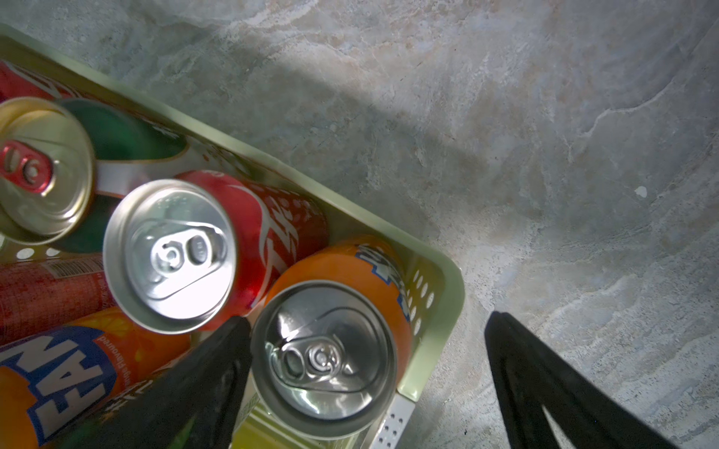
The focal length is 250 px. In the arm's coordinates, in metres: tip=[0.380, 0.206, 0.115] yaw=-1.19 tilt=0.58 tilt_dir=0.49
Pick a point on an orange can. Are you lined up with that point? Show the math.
Orange can: at (322, 350)
Where the gripper would land: (377, 368)
Gap right in the image ~ -0.018 m
Gap up in the image ~ 0.009 m
Image right, in the arm's axes = (cos(yaw), sin(yaw)) = (cos(-1.19), sin(-1.19)) = (0.372, -0.928)
Image up, in the arm's axes = (-sin(yaw), cos(yaw)) = (0.928, 0.372)
Move = gap right * image right + gap up * image up = -0.018 * (0.372, -0.928) + 0.009 * (0.928, 0.372) = (0.002, 0.020) m
Target = tip + move = (0.380, 0.206) + (0.002, 0.020) = (0.382, 0.226) m
Distance to move = sqrt(0.002**2 + 0.020**2) = 0.02010 m
Lined up (within 0.02 m)? 0.02010 >= 0.02, so no
